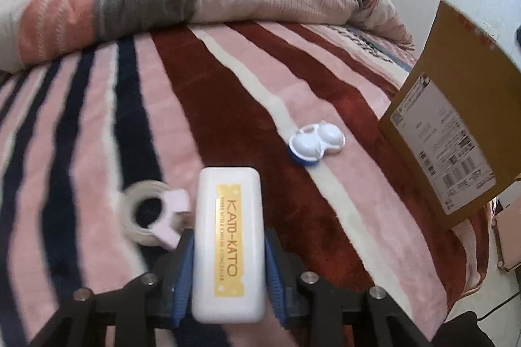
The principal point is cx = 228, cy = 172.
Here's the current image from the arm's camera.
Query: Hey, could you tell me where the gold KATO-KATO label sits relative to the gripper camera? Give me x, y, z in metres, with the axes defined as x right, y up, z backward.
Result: (0.000, -0.015, -0.123)
